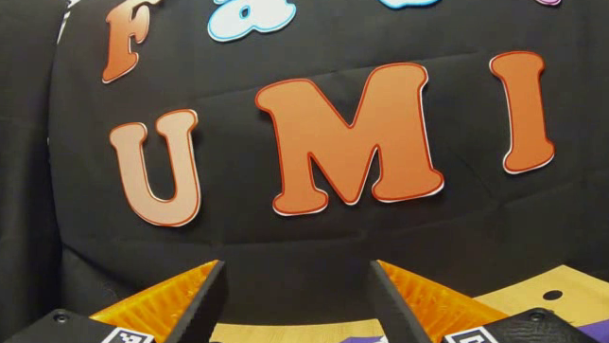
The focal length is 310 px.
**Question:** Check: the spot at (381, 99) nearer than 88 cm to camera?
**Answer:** yes

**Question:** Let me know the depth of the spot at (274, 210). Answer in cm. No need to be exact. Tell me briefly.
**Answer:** From where the picture was taken, the spot at (274, 210) is about 71 cm away.

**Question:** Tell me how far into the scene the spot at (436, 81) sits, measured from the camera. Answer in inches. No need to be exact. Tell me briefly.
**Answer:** The spot at (436, 81) sits 23 in from the camera.

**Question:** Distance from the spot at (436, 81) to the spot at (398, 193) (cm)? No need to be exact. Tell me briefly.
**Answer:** The straight-line distance between the spot at (398, 193) and the spot at (436, 81) is 29 cm.

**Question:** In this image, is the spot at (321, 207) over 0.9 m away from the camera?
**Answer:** no

